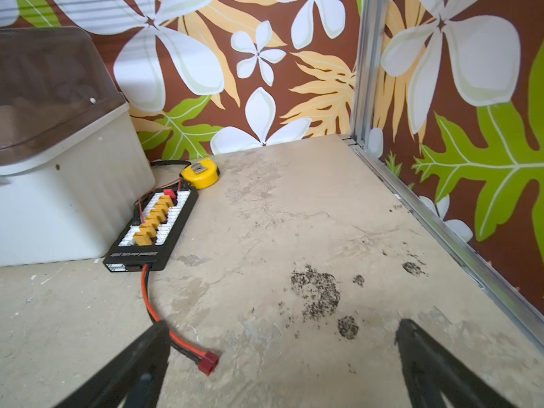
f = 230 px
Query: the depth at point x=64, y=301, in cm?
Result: Point x=64, y=301 sits about 26.2 cm away.
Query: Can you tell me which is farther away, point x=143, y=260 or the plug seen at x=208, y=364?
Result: Looks like point x=143, y=260.
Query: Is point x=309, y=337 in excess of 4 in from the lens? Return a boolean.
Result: true
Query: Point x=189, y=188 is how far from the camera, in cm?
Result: 36.7 cm from the camera.
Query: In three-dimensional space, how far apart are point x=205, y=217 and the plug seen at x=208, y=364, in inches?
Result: My estimate is 7.4 in.
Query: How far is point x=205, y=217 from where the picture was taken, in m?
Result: I'd estimate 0.339 m.
